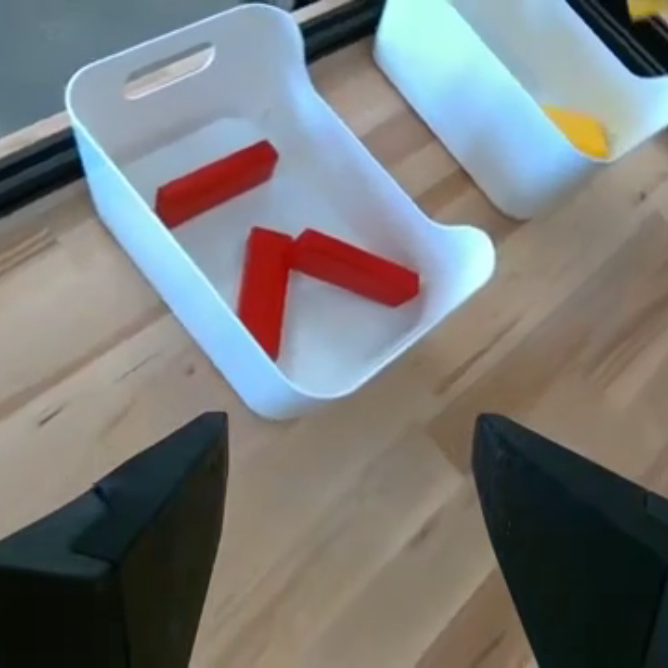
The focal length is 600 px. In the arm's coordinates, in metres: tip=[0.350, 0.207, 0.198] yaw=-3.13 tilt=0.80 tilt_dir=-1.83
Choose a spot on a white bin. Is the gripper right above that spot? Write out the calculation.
White bin: pixel (151, 132)
Where the gripper would land: (217, 547)
Error right in the picture: about -0.055 m
Error up in the picture: about 0.225 m
Picture right, in the arm's axes = (cos(yaw), sin(yaw)) = (cos(-3.13), sin(-3.13)) = (-1.000, -0.012)
Picture up, in the arm's axes = (-sin(yaw), cos(yaw)) = (0.012, -1.000)
Move = error right * picture right + error up * picture up = -0.055 * (-1.000, -0.012) + 0.225 * (0.012, -1.000) = (0.058, -0.224) m
Goal = tip + move = (0.350, 0.207) + (0.058, -0.224) = (0.408, -0.017) m
Length of the move = sqrt(0.058^2 + (-0.224)^2) = 0.231 m
Lined up (within 0.02 m)? 0.231 >= 0.02, so no
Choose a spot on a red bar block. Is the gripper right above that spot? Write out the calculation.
Red bar block: pixel (329, 258)
Where the gripper would land: (217, 547)
Error right in the picture: about 0.050 m
Error up in the picture: about 0.153 m
Picture right, in the arm's axes = (cos(yaw), sin(yaw)) = (cos(-3.13), sin(-3.13)) = (-1.000, -0.012)
Picture up, in the arm's axes = (-sin(yaw), cos(yaw)) = (0.012, -1.000)
Move = error right * picture right + error up * picture up = 0.050 * (-1.000, -0.012) + 0.153 * (0.012, -1.000) = (-0.048, -0.154) m
Goal = tip + move = (0.350, 0.207) + (-0.048, -0.154) = (0.302, 0.053) m
Length of the move = sqrt((-0.048)^2 + (-0.154)^2) = 0.161 m
Lined up (within 0.02 m)? 0.161 >= 0.02, so no
